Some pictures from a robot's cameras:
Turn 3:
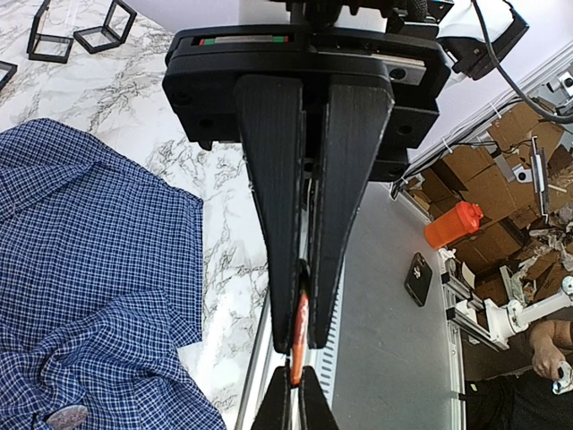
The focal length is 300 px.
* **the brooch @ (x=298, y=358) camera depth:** 78 mm.
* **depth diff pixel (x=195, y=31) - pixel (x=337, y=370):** -306 mm.
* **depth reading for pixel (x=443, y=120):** 649 mm.
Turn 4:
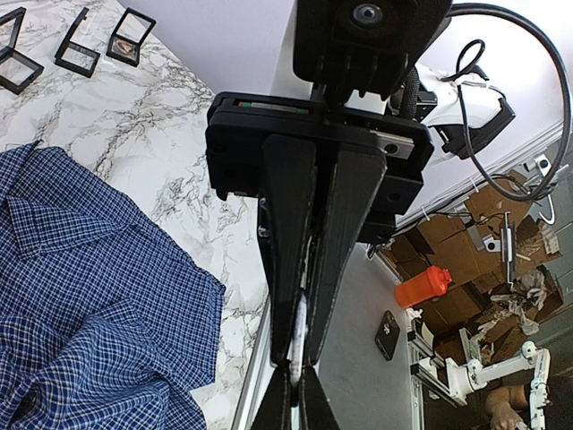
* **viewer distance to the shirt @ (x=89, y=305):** 245 mm.
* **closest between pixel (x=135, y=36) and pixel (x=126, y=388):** Pixel (x=126, y=388).
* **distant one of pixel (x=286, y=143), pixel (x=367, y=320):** Pixel (x=367, y=320).
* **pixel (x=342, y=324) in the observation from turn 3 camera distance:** 444 mm.
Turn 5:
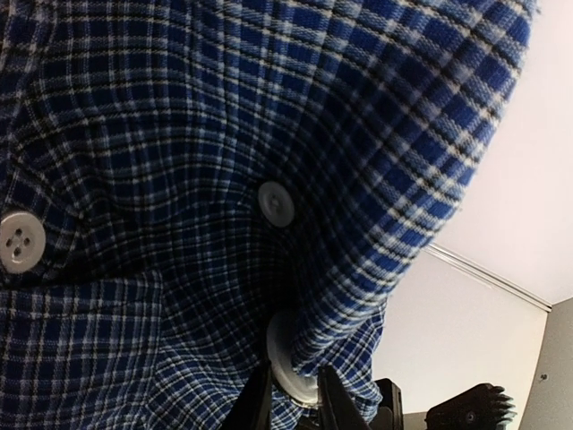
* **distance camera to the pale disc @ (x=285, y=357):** 102 mm.
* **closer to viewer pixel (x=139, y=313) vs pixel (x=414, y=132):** Pixel (x=414, y=132).
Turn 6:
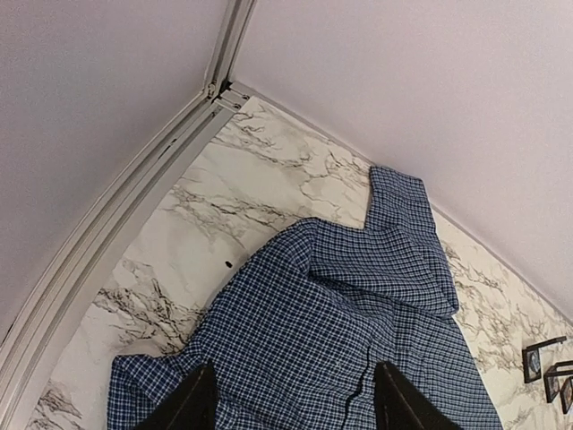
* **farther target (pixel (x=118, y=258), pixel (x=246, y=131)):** Pixel (x=246, y=131).
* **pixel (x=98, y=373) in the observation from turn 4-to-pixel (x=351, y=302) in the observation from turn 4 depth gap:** 482 mm.
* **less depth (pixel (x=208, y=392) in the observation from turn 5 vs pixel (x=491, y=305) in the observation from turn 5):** Pixel (x=208, y=392) in the observation from turn 5.
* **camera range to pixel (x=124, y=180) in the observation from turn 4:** 357 mm.
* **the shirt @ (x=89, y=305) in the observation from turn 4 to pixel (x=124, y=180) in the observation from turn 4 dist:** 178 mm.
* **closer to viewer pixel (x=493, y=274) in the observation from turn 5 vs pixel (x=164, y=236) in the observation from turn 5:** Pixel (x=164, y=236) in the observation from turn 5.
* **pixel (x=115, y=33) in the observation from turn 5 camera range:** 44 mm.
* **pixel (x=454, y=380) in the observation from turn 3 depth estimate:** 565 mm.
